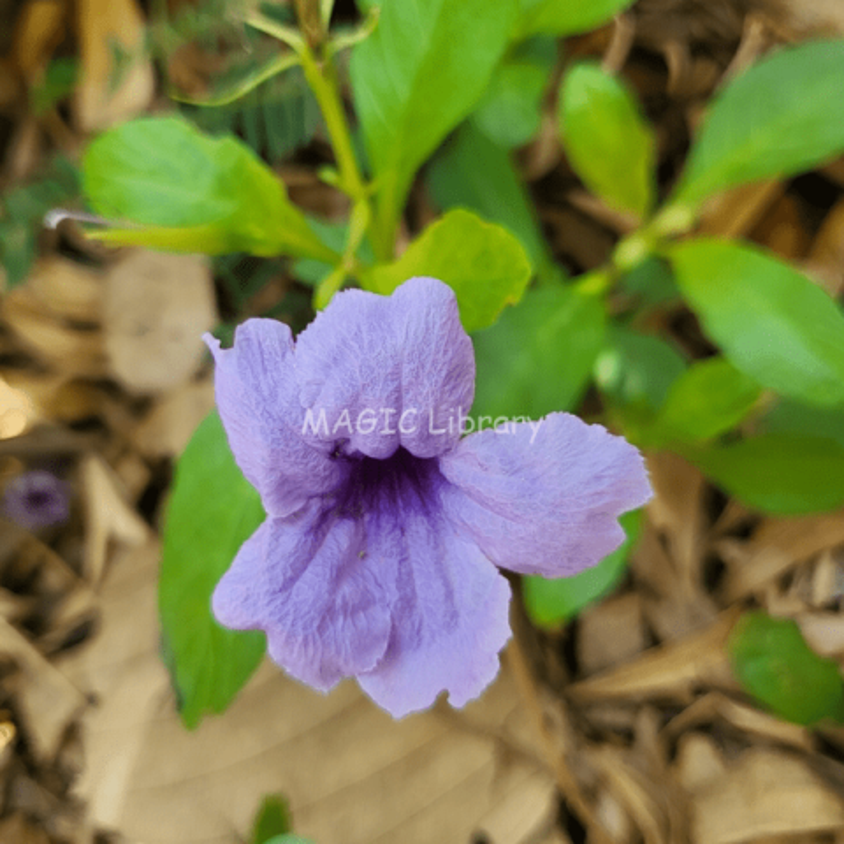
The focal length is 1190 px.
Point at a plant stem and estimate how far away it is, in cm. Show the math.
Pixel: (334, 120)
Endpoints: (306, 44), (359, 201)
Apparent span = √((359 − 306)² + (201 − 44)²) = 166 px
Actual span ≈ 1.9 cm
Distance = focal length × actual span ÷ apparent span = 1190 × 1.9 ÷ 166 = 13.6 cm
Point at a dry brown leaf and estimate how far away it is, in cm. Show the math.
Pixel: (667, 669)
Endpoints: (575, 700), (725, 647)
Apparent span = √((725 − 575)² + (700 − 647)²) = 159 px
Actual span ≈ 2.4 cm
Distance = focal length × actual span ÷ apparent span = 1190 × 2.4 ÷ 159 = 18.0 cm
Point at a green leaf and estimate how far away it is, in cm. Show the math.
Pixel: (197, 574)
Endpoints: (194, 725), (215, 412)
Apparent span = √((215 − 194)² + (725 − 412)²) = 314 px
Actual span ≈ 3.8 cm
Distance = focal length × actual span ÷ apparent span = 1190 × 3.8 ÷ 314 = 14.4 cm
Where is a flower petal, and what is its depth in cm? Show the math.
Pixel: (544, 493)
Endpoints: (443, 494), (649, 491)
Apparent span = √((649 − 443)² + (494 − 491)²) = 206 px
Actual span ≈ 2.1 cm
Distance = focal length × actual span ÷ apparent span = 1190 × 2.1 ÷ 206 = 12.1 cm
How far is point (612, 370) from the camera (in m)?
0.177
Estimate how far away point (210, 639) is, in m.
0.143
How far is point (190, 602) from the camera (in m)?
0.143
